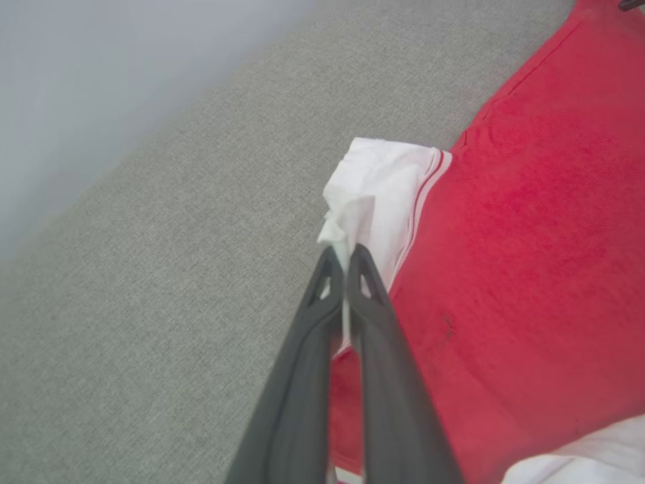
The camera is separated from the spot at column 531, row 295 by 8 inches.
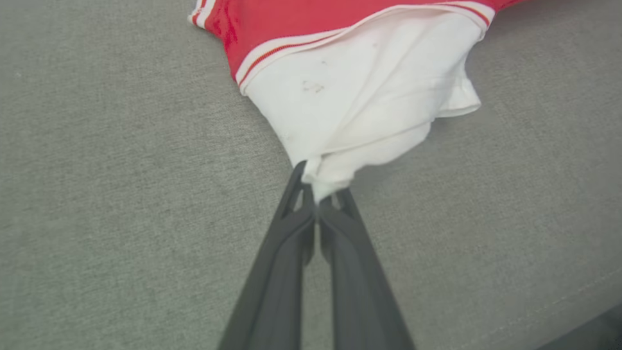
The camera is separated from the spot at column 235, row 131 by 8 inches.
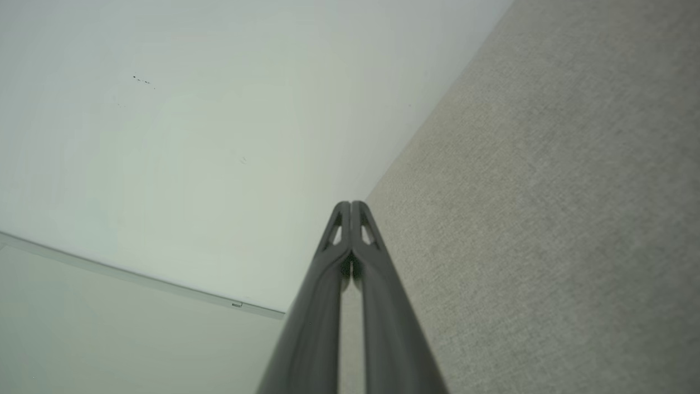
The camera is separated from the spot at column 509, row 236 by 7 inches.
